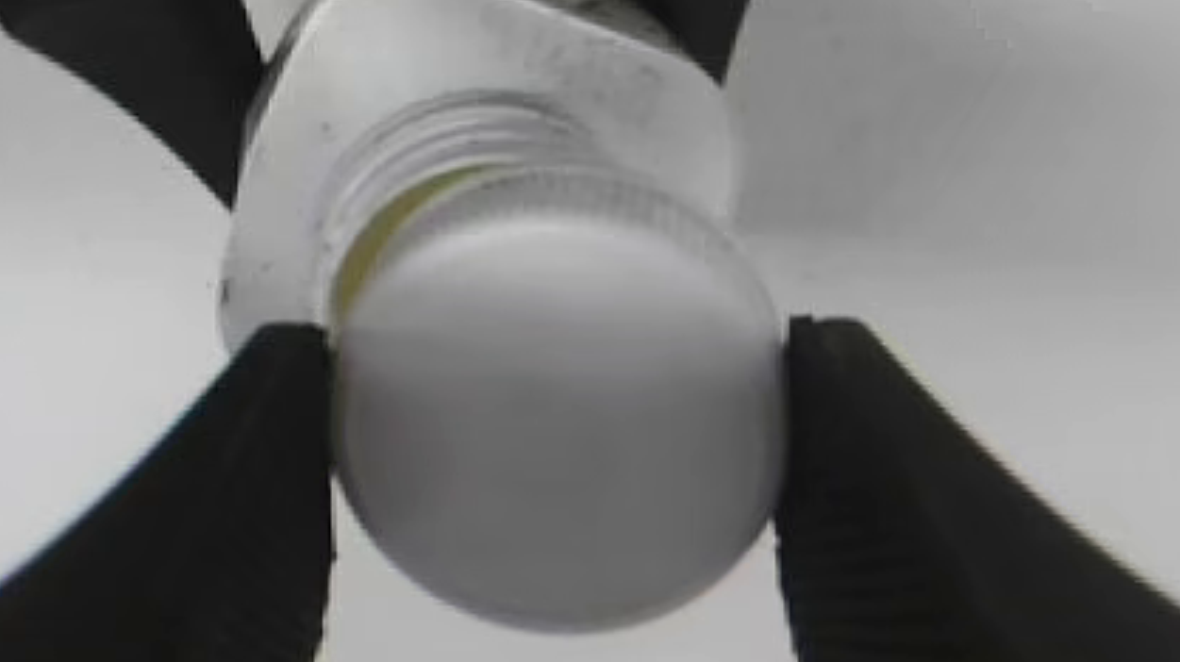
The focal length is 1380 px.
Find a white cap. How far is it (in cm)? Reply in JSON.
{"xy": [558, 346], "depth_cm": 11.6}
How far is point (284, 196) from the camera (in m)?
0.169
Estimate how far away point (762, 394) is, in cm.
11.7
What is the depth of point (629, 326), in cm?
11.6
